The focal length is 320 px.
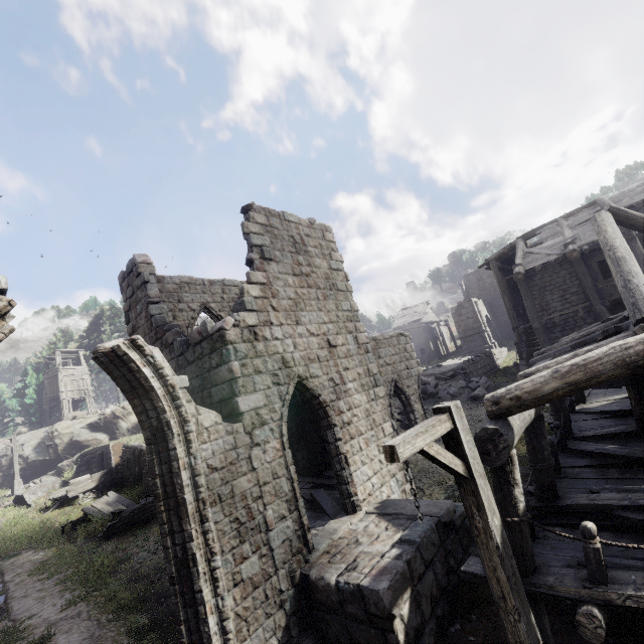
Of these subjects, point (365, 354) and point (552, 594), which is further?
point (365, 354)

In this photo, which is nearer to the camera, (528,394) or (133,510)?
(528,394)

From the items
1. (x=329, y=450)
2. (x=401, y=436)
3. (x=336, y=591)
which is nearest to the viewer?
(x=401, y=436)

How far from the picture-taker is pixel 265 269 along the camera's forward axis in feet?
31.4

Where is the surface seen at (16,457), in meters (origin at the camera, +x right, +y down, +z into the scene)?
(-25.12, 11.13, 26.48)

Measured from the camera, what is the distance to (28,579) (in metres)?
11.5

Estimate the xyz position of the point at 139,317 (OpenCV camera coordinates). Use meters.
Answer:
(-6.37, -0.16, 11.23)

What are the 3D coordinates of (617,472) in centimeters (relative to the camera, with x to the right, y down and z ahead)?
(656, 334, 715)

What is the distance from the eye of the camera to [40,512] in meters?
19.7

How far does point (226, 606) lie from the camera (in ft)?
18.7

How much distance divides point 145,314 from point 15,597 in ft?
33.2

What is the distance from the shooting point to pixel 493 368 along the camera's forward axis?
27.0 m

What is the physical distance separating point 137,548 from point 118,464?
13.3m

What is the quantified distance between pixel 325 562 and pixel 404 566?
1.82 metres

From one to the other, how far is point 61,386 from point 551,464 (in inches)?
1851

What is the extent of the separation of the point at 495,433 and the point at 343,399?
5620 mm

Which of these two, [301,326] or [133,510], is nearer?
[301,326]

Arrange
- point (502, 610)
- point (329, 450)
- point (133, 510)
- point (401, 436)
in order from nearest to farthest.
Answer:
point (401, 436)
point (502, 610)
point (329, 450)
point (133, 510)

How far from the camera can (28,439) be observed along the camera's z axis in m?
32.4

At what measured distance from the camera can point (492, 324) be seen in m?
38.7

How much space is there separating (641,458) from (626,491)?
4.11 ft

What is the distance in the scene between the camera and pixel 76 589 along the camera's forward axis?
33.6 feet

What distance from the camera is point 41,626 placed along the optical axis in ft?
28.8
